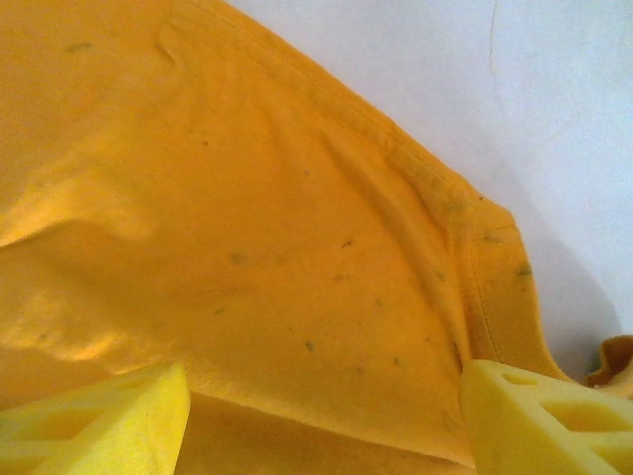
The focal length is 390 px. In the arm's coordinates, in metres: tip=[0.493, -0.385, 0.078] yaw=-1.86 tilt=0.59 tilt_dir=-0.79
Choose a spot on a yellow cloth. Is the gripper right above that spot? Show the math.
Yellow cloth: pixel (214, 212)
Where the gripper would land: (280, 341)
Error right in the image ≈ -0.023 m
Error up in the image ≈ 0.046 m
Image right, in the arm's axes = (cos(yaw), sin(yaw)) = (cos(-1.86), sin(-1.86)) = (-0.285, -0.958)
Image up, in the arm's axes = (-sin(yaw), cos(yaw)) = (0.958, -0.285)
Move = error right × image right + error up × image up = -0.023 × (-0.285, -0.958) + 0.046 × (0.958, -0.285) = (0.051, 0.009) m
Goal = tip + move = (0.493, -0.385) + (0.051, 0.009) = (0.544, -0.376) m
Length of the move = √(0.051² + 0.009²) = 0.052 m
Lined up (within 0.02 m)? 0.052 ≥ 0.02, so no
